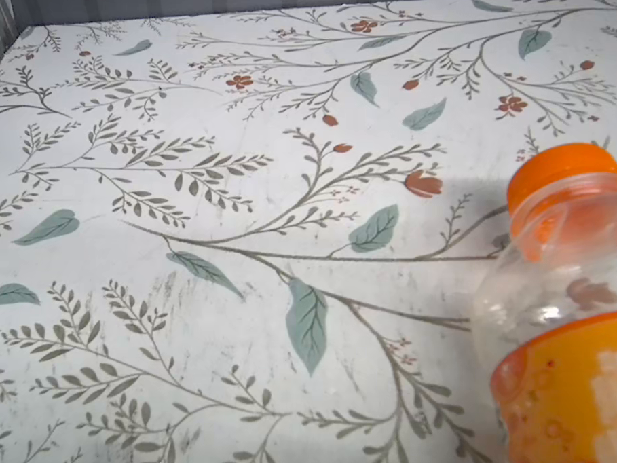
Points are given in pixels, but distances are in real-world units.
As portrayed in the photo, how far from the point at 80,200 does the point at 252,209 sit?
0.285 feet

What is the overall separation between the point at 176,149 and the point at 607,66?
0.22 meters

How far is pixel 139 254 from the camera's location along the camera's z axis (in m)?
0.19

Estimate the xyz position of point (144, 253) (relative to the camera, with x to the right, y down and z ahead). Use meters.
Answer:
(-0.072, 0.009, 0.191)

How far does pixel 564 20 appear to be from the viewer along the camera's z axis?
326mm

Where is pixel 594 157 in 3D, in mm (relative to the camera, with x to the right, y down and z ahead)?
(82, -19, 167)

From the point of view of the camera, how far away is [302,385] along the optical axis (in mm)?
155

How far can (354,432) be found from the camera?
0.476 feet

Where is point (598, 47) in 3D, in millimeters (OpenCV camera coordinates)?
(146, -87, 304)

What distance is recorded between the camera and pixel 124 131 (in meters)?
0.25

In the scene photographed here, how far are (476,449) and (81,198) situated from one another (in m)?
0.19

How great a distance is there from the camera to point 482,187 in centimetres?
22.6

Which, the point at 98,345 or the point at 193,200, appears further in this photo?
the point at 193,200

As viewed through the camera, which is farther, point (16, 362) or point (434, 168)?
point (434, 168)

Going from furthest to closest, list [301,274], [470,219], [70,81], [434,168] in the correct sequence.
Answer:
1. [70,81]
2. [434,168]
3. [470,219]
4. [301,274]

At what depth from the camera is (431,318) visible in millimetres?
177

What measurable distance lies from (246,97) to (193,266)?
0.402 feet

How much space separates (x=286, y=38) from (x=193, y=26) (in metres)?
0.07

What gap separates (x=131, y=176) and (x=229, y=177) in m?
0.05

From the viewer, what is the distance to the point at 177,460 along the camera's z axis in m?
0.13

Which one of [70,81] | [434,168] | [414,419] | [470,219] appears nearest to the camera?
[414,419]

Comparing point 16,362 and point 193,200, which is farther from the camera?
point 193,200

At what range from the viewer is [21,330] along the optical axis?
16.0cm
